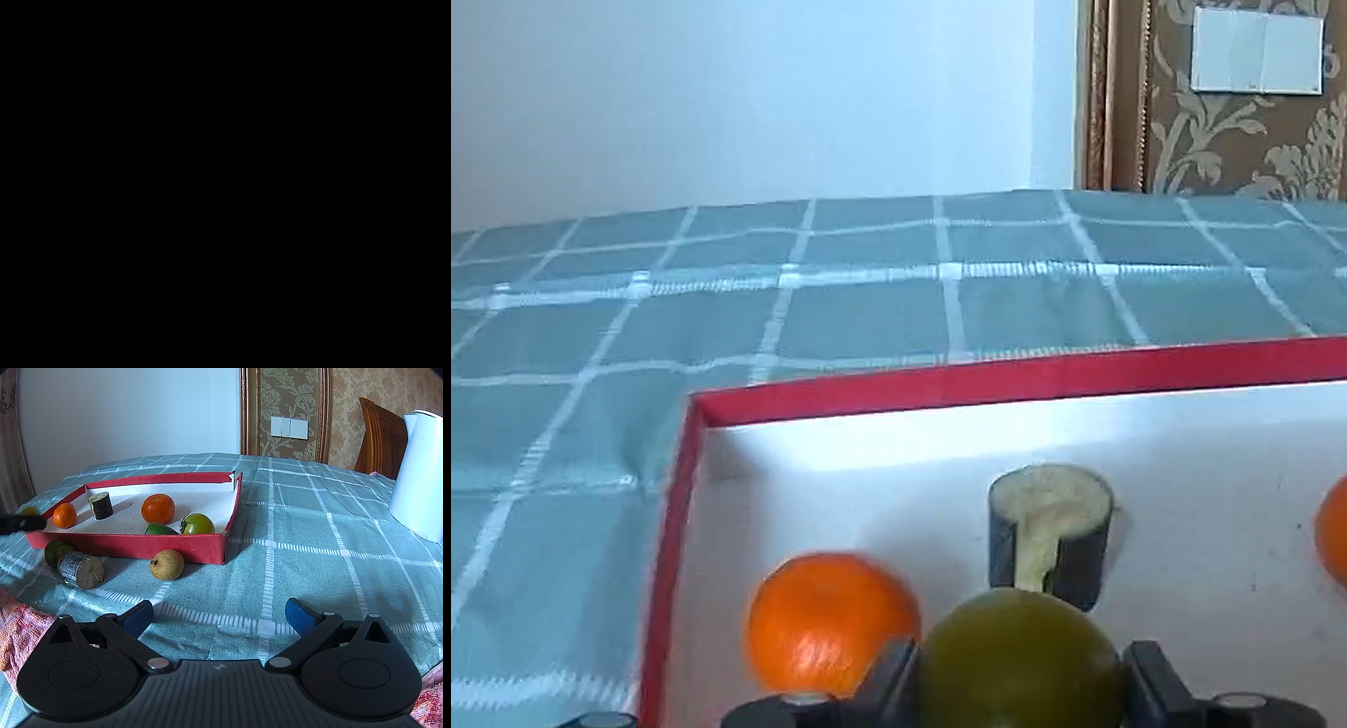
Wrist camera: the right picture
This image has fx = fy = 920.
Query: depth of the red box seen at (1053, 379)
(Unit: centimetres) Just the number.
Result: 33.5
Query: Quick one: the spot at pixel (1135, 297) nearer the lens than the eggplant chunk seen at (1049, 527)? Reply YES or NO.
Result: NO
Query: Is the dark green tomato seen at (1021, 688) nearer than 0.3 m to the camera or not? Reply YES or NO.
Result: YES
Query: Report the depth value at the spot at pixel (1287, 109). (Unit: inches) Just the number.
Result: 36.2
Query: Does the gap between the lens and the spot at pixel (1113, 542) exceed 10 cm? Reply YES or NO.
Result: YES
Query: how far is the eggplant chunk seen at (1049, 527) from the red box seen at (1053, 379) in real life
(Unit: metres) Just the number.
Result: 0.105
